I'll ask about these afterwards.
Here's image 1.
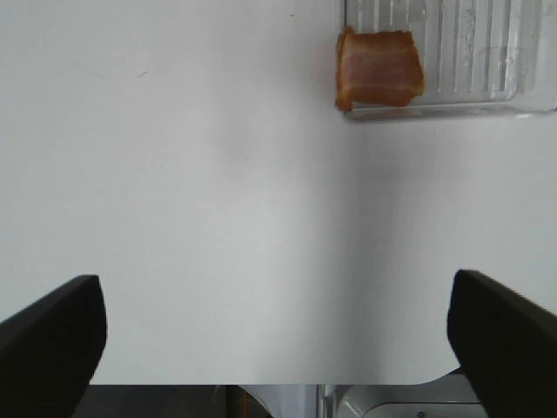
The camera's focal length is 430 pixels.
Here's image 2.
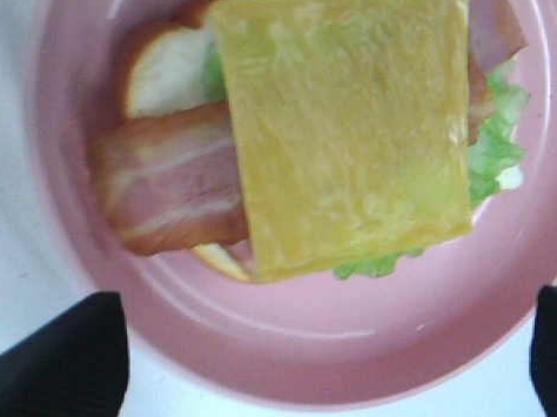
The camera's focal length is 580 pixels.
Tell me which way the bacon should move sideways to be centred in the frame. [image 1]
left
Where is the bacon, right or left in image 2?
left
